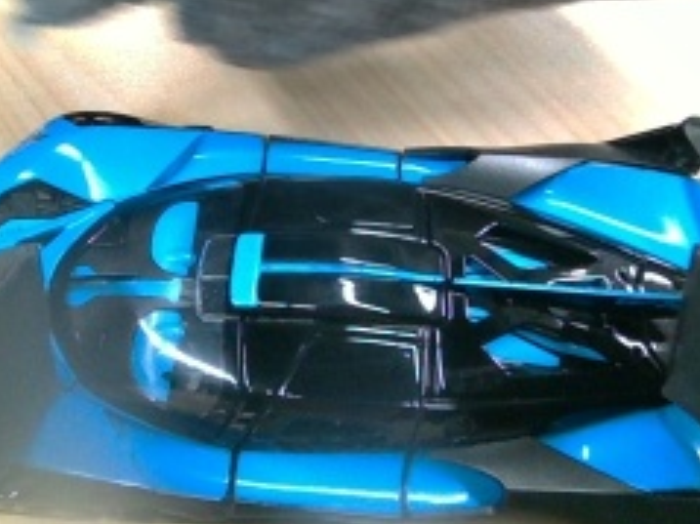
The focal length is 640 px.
Pixel x=437, y=139 is at a depth of 14.7 cm.
In camera coordinates, pixel x=686, y=390 has a depth of 8.4 cm.
The Euclidean distance from pixel x=680, y=89 to pixel x=326, y=247 measures 11.4 cm.
In this image, the depth of pixel x=382, y=156 is roughly 11.1 cm.
Between pixel x=326, y=247 and pixel x=634, y=30, the object deeper in the scene is pixel x=634, y=30.
A straight line from pixel x=493, y=136 to pixel x=382, y=156 would be 4.8 cm long.
Pixel x=634, y=30 lies at a distance from pixel x=437, y=139 of about 6.5 cm.
Along the camera's viewing axis, pixel x=680, y=89 is 16.0 cm out.
